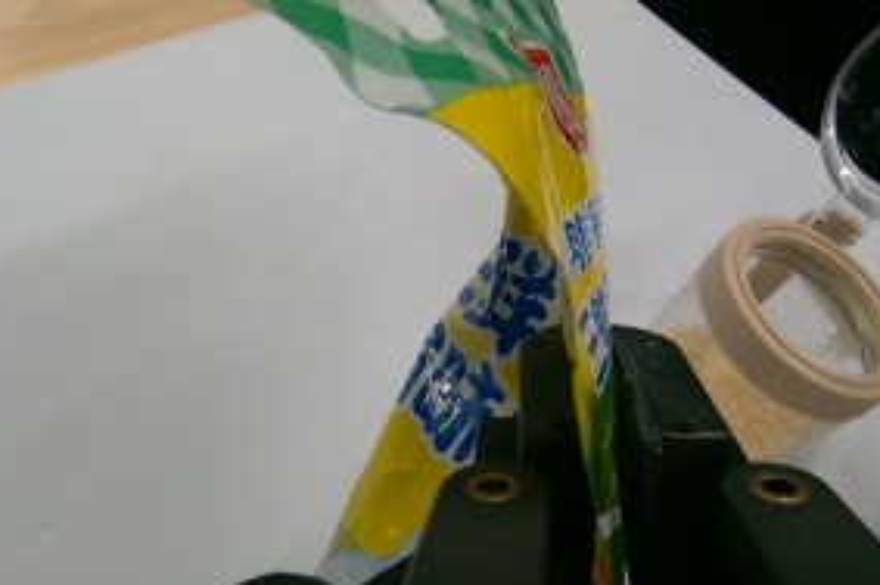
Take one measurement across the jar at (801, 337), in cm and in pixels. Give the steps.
True size: about 7.5 cm
Edges: (728, 237), (858, 415)
Size in the image = sqrt((858 - 728)^2 + (415 - 237)^2) = 220 px
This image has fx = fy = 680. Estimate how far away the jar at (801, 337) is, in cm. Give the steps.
Distance = focal length * true size / size in the image = 680 * 7.5 / 220 = 23.2 cm
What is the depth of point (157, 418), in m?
0.225
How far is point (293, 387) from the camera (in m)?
0.249
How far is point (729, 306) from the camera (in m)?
0.224
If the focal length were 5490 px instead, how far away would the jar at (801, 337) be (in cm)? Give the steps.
Distance = focal length * true size / size in the image = 5490 * 7.5 / 220 = 187.2 cm
